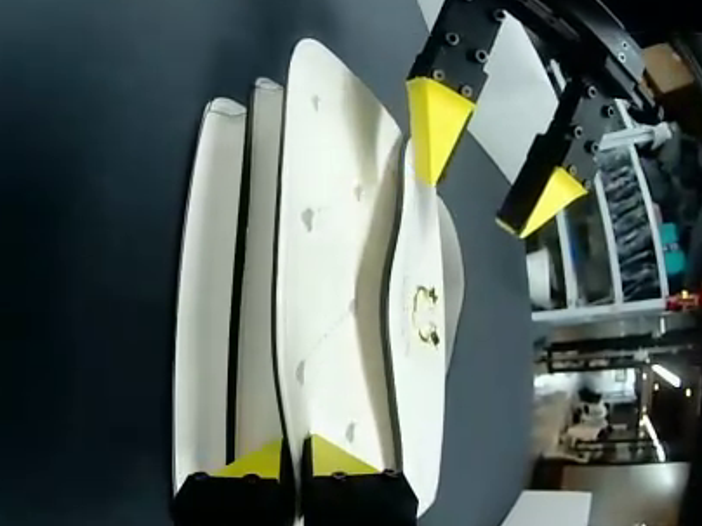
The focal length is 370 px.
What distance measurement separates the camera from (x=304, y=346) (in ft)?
0.376

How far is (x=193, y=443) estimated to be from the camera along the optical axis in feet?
0.394

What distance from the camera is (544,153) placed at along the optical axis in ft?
0.467

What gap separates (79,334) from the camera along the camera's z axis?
0.324 feet

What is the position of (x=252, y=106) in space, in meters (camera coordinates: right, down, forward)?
(-0.048, -0.081, 0.173)

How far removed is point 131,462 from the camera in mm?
102

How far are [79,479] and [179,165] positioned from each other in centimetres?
13.3

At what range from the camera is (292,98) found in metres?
0.129

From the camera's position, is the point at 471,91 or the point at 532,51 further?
the point at 532,51

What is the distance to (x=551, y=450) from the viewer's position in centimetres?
328.3

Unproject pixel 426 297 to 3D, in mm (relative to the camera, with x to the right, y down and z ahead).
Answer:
(36, 16, 170)

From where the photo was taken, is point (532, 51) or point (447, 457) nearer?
point (447, 457)

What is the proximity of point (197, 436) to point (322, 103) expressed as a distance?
0.144m

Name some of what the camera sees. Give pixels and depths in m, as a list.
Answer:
- bag (322, 266): 0.128 m

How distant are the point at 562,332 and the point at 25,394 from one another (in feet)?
9.160

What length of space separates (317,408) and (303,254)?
0.169 ft

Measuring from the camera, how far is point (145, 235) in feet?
0.412

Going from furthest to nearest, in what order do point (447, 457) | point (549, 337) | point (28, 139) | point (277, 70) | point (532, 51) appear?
1. point (549, 337)
2. point (532, 51)
3. point (447, 457)
4. point (277, 70)
5. point (28, 139)
